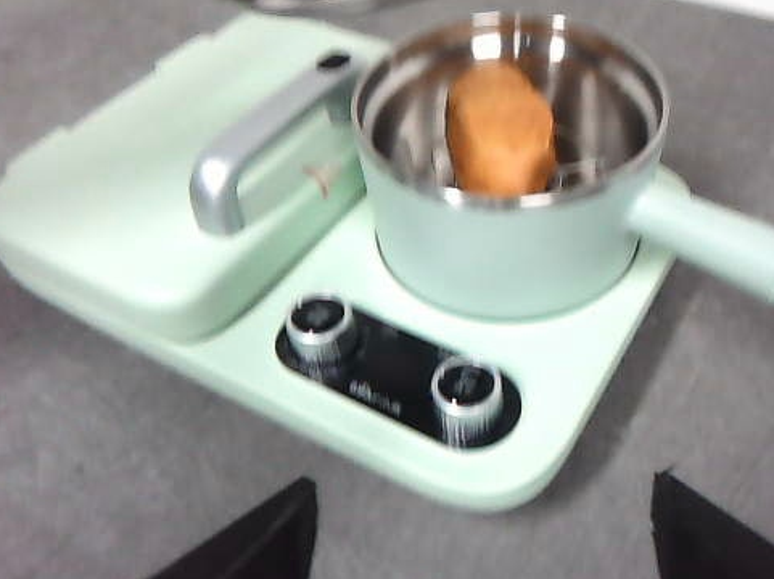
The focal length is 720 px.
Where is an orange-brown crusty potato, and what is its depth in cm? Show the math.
Pixel: (499, 126)
Endpoints: (448, 132), (552, 126)
Size in pixels = √((552 - 448)² + (132 - 126)²) = 104 px
True size ≈ 5.2 cm
Distance from the camera = focal length × true size / size in pixels = 720 × 5.2 / 104 = 36.0 cm
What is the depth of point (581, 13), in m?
0.69
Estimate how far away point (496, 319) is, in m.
0.38
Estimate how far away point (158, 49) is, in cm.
65.8
